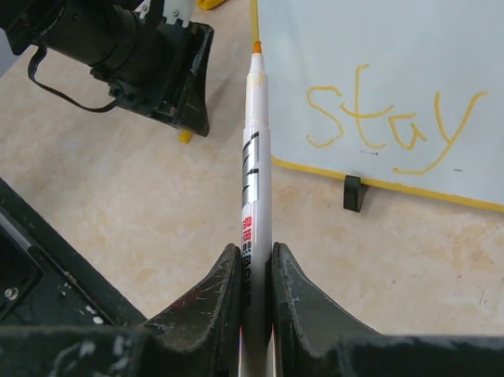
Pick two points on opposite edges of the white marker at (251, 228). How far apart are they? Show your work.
Actual size ~ 1.0 cm
Edge pixels: (241, 228), (271, 228)
Size in the image = 271 - 241 = 30 px
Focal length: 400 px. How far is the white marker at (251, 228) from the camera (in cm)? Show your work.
Depth = focal length * actual size / size in the image = 400 * 1.0 / 30 = 13.3 cm
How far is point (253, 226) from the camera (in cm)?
13.5
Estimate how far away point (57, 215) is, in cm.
48.1
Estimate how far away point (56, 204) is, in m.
0.489
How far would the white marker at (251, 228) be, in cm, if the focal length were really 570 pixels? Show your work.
Depth = focal length * actual size / size in the image = 570 * 1.0 / 30 = 19.0 cm
